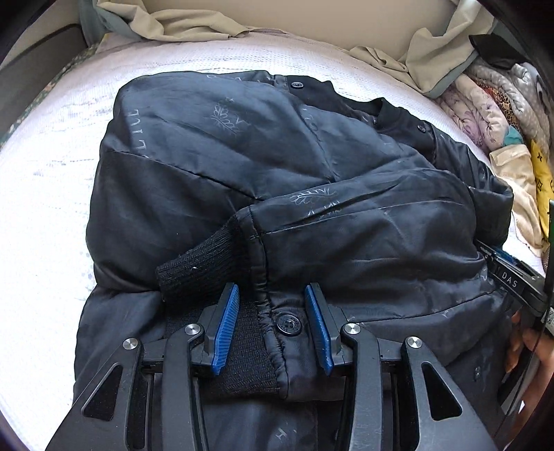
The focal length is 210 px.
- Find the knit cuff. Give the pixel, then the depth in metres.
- [204, 264], 0.099 metres
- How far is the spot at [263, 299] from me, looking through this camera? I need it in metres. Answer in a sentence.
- The spot at [263, 299] lies at roughly 0.103 metres from the camera.
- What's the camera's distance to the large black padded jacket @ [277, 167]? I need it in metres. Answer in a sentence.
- The distance from the camera to the large black padded jacket @ [277, 167] comes out to 0.122 metres.
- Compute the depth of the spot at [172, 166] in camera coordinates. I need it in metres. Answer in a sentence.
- Relative to the camera, the spot at [172, 166] sits at a depth of 0.101 metres.
